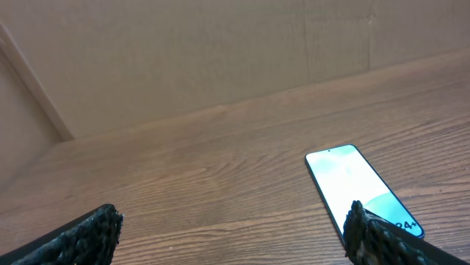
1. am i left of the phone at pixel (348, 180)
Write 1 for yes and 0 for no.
1
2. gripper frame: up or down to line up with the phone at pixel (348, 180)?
down
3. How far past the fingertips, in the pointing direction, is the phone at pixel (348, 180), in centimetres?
17.3 centimetres
